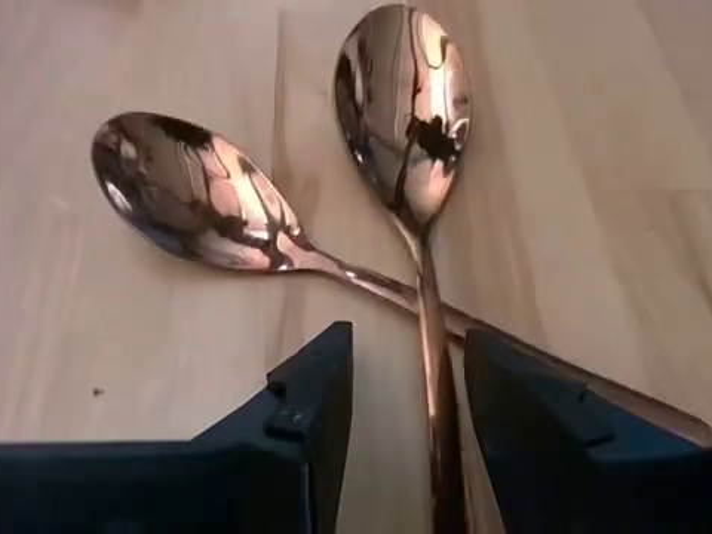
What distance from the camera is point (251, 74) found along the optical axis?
0.154 m

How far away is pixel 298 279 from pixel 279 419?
58 millimetres

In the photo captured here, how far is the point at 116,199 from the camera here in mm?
106

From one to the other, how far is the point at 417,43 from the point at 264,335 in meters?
0.089

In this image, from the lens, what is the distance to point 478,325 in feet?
0.385

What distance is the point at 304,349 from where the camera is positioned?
92 mm

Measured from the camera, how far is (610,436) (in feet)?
0.196

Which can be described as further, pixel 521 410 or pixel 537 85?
pixel 537 85

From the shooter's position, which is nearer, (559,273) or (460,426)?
(460,426)

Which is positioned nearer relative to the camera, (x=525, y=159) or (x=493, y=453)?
(x=493, y=453)

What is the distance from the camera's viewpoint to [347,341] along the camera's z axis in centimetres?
9.8

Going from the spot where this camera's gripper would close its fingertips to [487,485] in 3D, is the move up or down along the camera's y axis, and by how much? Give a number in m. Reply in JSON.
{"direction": "down", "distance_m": 0.027}

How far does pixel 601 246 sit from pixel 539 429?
81 mm

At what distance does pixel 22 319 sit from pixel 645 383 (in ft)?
0.487

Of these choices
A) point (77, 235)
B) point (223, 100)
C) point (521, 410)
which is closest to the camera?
point (521, 410)

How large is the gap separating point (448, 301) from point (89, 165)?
104mm

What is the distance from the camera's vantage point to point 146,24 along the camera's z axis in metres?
0.162

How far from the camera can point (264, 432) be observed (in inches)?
2.45

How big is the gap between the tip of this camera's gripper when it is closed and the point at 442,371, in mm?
8

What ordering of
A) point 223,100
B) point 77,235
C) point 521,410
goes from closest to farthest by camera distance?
point 521,410 → point 77,235 → point 223,100

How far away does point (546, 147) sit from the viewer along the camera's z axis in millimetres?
148

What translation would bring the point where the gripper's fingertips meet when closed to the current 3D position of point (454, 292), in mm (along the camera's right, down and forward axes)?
(11, -13, 13)

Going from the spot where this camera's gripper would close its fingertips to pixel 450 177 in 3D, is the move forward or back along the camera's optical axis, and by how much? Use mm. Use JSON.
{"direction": "forward", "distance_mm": 22}

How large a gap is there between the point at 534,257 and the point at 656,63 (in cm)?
10.3

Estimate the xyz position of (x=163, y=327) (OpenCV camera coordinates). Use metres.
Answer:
(-0.045, 0.014, 0.114)

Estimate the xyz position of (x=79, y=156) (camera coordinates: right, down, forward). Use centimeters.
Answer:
(-7.7, -3.1, 13.6)

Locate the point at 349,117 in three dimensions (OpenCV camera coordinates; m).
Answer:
(-0.002, -0.040, 0.129)
